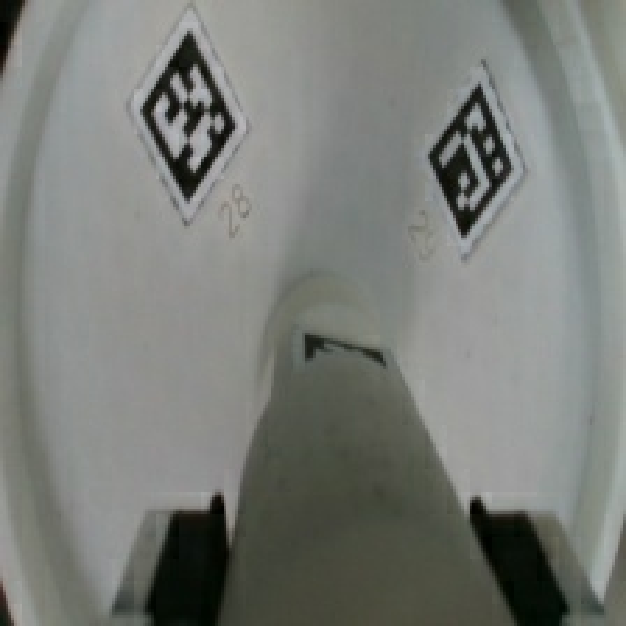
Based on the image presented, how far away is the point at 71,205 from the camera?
133 millimetres

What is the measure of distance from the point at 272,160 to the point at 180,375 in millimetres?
49

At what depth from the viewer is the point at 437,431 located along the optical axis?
15.4cm

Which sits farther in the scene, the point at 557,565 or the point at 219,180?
the point at 219,180

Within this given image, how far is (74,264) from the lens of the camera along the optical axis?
135 mm

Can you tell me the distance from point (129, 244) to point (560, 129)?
138 millimetres

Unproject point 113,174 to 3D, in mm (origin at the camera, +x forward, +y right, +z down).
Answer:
(133, -61, -23)

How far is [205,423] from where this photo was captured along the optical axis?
145 mm

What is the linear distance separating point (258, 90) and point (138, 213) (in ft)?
0.139

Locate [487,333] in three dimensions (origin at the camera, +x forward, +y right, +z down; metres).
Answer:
(0.151, 0.058, 0.005)

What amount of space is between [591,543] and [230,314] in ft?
0.430

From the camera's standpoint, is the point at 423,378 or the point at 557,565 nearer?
the point at 557,565

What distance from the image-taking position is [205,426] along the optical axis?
0.146 m

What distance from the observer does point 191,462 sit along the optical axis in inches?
5.77

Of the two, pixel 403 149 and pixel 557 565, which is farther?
pixel 403 149

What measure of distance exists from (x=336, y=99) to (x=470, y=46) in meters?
0.043

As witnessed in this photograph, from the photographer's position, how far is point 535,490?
0.524 ft

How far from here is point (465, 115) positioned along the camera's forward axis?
0.464ft

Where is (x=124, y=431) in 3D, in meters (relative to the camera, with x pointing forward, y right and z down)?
(0.143, -0.062, 0.022)

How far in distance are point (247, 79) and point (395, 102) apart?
4.6 cm

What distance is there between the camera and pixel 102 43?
128 millimetres
